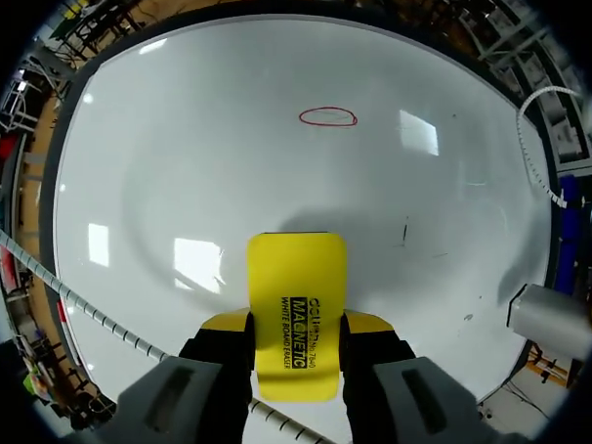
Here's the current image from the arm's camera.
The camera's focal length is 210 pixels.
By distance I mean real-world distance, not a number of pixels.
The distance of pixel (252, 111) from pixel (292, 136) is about forty millimetres.
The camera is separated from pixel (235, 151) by one hundred forty-seven millimetres.
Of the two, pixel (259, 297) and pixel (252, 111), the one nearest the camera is pixel (259, 297).
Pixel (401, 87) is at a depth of one hundred forty-nine millimetres.
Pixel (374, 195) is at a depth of one hundred forty-eight millimetres.
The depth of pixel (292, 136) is one hundred forty-seven millimetres.
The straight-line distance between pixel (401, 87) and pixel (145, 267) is two hundred ninety-one millimetres.
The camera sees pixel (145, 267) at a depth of one hundred forty-four millimetres.
